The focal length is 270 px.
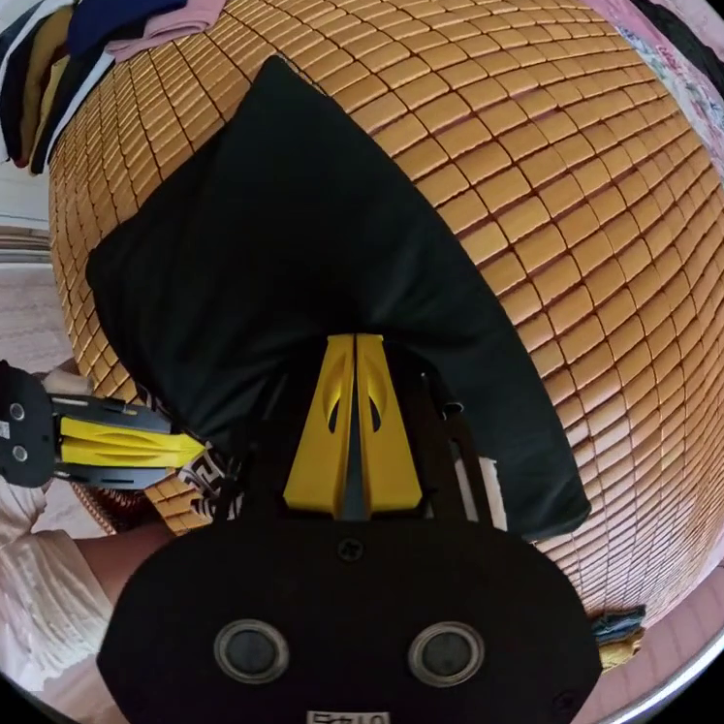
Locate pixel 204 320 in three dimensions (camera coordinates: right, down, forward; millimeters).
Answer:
(-105, -26, 161)

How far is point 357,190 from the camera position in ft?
0.436

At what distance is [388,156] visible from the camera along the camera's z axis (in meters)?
0.127

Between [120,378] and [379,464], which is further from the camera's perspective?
[120,378]

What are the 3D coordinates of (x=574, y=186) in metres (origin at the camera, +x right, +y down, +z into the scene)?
(0.137, -0.106, 0.117)

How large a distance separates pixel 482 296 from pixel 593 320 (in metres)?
0.084

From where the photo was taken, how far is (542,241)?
131 mm

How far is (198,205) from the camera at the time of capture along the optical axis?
5.67 inches

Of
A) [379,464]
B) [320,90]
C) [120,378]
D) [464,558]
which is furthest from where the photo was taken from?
[120,378]

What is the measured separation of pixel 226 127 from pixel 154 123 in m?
0.105

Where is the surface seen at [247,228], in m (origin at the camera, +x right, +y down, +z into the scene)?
(-0.071, -0.081, 0.144)

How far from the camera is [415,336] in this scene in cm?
15.1

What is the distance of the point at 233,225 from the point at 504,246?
0.548 ft

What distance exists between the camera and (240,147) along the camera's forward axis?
0.428ft

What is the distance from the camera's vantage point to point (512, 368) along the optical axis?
15.1cm

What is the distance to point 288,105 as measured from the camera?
119mm

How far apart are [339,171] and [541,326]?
0.152 metres

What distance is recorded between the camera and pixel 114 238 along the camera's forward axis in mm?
159

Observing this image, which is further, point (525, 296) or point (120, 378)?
point (120, 378)

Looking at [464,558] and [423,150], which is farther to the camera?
[423,150]

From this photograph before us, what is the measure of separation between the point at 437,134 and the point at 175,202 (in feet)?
0.614

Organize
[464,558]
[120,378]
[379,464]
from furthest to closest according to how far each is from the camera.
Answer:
[120,378]
[379,464]
[464,558]

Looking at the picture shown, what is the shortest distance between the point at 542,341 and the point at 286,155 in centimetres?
19.5
